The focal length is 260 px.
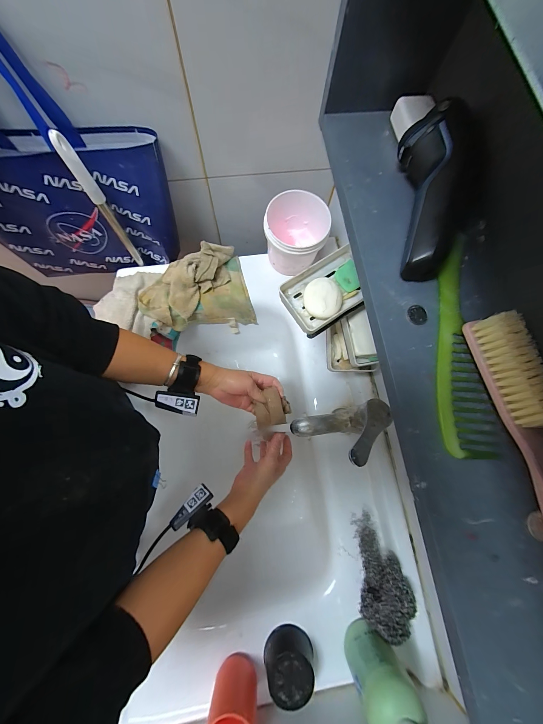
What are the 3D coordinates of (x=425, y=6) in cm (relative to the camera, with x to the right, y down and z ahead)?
(13.2, -30.5, 21.9)

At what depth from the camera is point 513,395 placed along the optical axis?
0.627 ft

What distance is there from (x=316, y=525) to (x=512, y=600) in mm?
380

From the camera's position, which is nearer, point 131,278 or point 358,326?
point 358,326

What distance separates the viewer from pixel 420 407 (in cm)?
20.8

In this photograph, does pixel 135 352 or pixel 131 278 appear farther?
pixel 131 278

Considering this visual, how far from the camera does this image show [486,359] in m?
0.207

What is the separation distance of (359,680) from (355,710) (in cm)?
7.4

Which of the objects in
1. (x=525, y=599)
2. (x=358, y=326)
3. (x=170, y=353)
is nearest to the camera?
(x=525, y=599)

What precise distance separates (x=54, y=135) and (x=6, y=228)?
22.0cm

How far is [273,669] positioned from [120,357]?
1.667 feet

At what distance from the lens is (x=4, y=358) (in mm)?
192

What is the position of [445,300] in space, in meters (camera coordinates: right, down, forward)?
(0.156, -0.055, 0.228)

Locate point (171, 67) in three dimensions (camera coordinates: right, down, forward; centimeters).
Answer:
(-13.1, -38.6, 33.4)

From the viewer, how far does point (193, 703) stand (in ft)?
1.291

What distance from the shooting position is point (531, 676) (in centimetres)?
16.8

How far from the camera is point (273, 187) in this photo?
52.8cm

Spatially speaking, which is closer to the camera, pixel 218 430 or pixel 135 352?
pixel 135 352

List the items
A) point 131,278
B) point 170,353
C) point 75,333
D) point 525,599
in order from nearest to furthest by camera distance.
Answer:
point 525,599
point 75,333
point 170,353
point 131,278

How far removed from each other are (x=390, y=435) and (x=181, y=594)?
389 millimetres

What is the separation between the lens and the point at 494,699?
16.6 centimetres

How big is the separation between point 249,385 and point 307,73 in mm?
492

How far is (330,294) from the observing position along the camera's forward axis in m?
0.340
